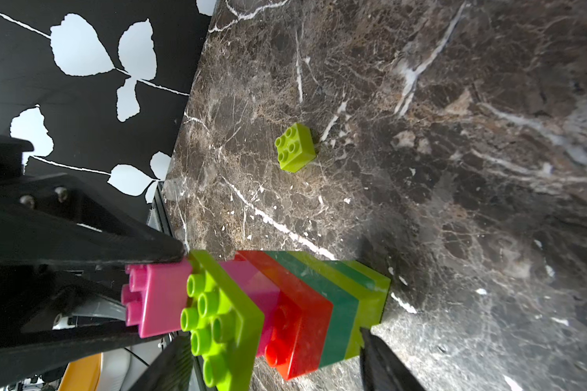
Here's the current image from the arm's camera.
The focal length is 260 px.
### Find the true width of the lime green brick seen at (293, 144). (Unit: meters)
0.04 meters.

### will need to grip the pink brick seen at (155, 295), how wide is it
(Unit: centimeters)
3 centimeters.

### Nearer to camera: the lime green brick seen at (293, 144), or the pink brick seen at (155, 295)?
The pink brick.

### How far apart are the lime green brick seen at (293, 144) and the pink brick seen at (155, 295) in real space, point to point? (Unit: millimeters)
166 millimeters.

